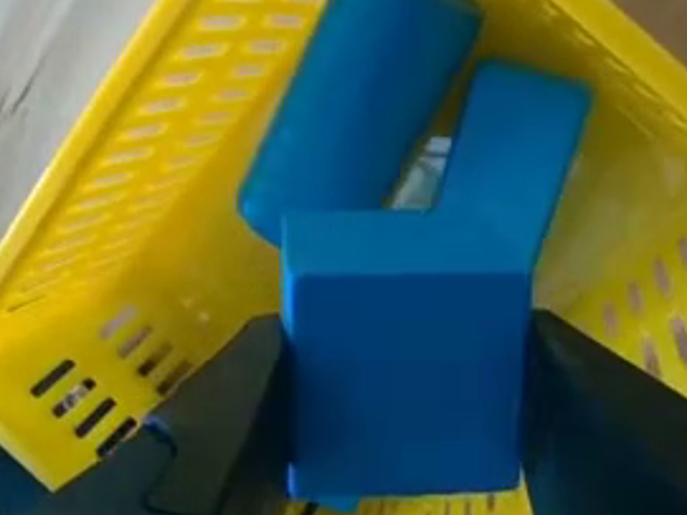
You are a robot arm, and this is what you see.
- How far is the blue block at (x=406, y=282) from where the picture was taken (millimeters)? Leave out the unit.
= 93
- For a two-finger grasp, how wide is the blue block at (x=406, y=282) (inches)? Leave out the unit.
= 1.0
